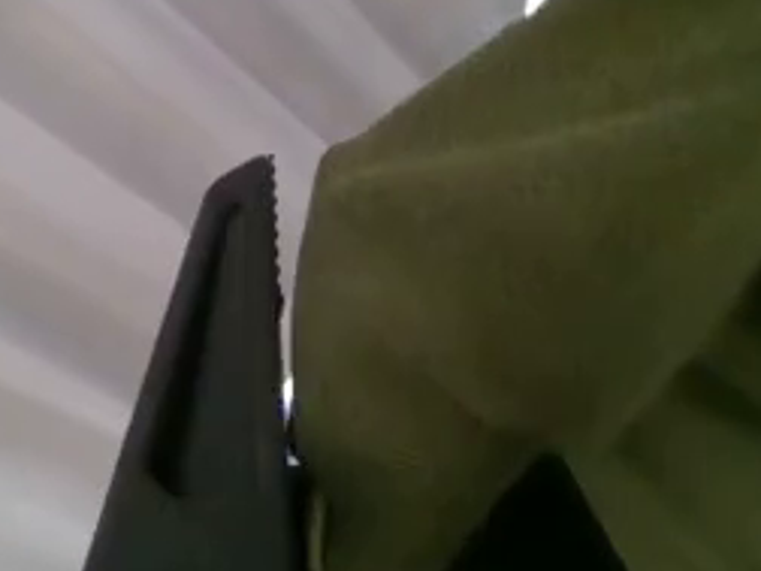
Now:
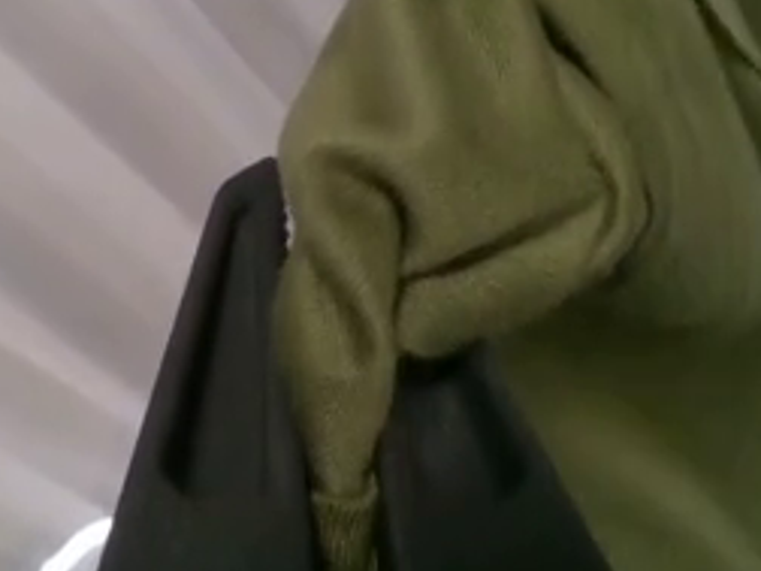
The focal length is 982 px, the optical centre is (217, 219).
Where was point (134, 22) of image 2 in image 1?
[150, 62]
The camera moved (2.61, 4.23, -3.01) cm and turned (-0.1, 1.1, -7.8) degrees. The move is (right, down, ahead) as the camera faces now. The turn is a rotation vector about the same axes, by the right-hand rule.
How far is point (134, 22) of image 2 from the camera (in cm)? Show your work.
In image 1: (150, 62)
Lens distortion: small
Corrected for the turn = (150, 62) rotated by (0.1, -1.1, 7.8) degrees = (153, 51)
Disparity in y = 51 - 22 = 29 px
Pixels from centre = 51 - 219 = -168 px
Depth = (focal length * move down - pixels from centre * move ahead) / disparity = (982 * 4.23 - (-168) * (-3.01)) / 29 = (4153.86 - 505.68) / 29 = 3648.18 / 29 = 125.8 cm
